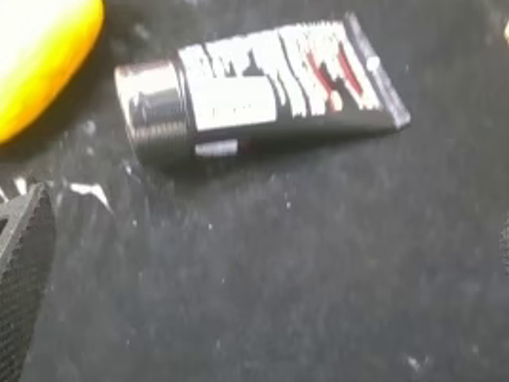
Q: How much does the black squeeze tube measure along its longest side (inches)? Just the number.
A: 5.1
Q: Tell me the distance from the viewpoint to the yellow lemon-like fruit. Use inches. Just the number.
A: 12.2
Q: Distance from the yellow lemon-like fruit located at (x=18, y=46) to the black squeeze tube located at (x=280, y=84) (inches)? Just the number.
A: 5.3
